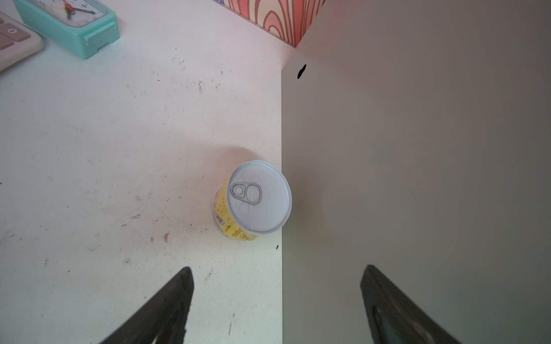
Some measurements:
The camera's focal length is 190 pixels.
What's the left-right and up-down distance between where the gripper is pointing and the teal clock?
21 cm left; 13 cm up.
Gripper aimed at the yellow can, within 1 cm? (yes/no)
No.
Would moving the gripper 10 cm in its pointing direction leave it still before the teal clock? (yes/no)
Yes.
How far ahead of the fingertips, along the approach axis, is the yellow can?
11 cm.
